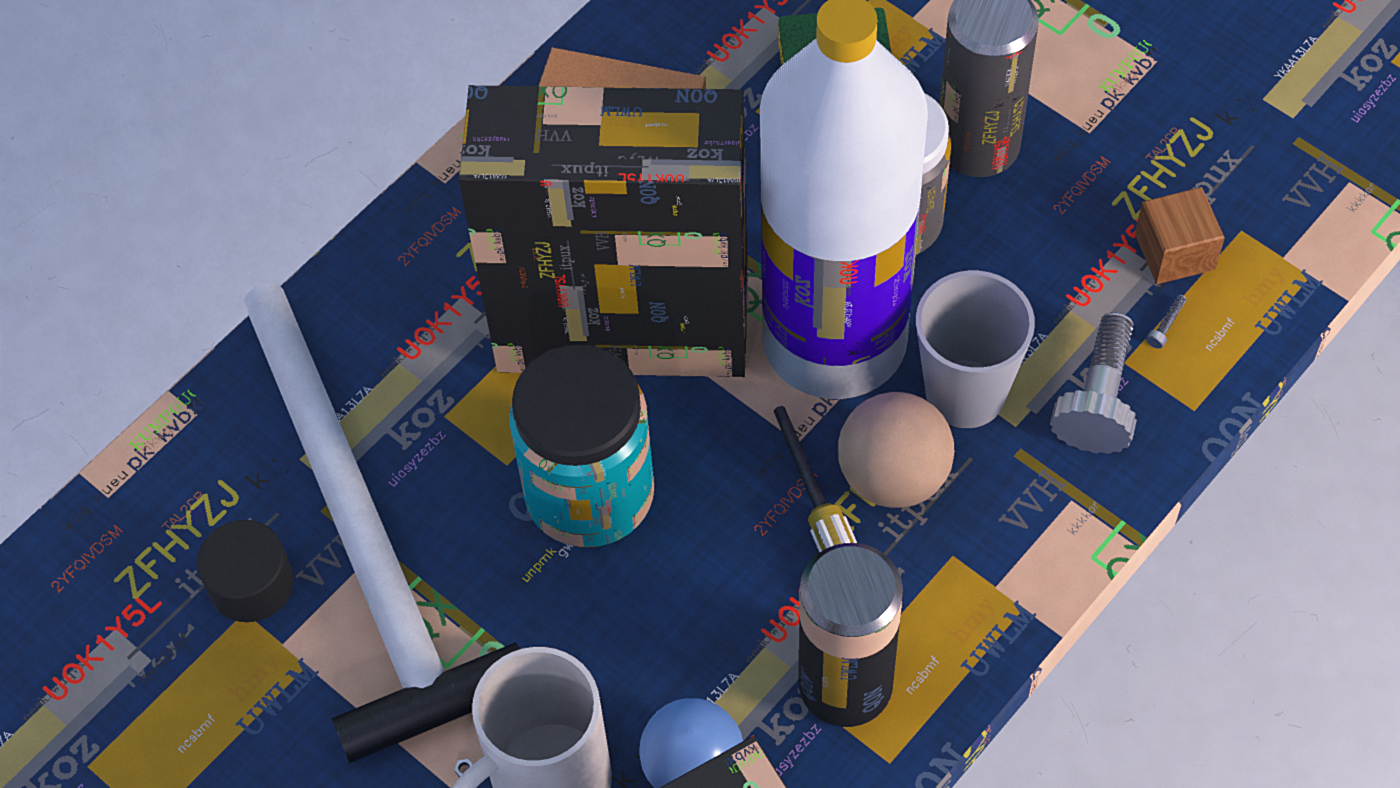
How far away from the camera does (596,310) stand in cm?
143.3

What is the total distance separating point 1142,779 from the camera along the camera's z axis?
2.05 m

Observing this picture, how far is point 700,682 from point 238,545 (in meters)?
0.27

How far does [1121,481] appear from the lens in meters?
1.46

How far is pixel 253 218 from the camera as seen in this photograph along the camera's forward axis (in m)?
2.35

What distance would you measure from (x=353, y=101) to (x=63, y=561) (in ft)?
3.39

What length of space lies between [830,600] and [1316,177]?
0.49 m

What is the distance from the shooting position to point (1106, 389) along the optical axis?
1447mm

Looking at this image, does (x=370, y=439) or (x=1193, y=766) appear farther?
(x=1193, y=766)

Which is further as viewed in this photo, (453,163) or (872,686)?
(453,163)

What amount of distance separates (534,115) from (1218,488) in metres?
1.03

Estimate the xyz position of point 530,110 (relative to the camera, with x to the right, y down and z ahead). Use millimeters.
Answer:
(-91, -153, 1341)

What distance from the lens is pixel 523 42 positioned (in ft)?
8.00

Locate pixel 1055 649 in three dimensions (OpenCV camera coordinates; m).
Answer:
(0.201, 0.144, 1.406)

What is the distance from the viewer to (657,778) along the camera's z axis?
1.33 meters

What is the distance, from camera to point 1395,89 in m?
1.58

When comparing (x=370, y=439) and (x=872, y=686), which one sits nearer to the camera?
(x=872, y=686)
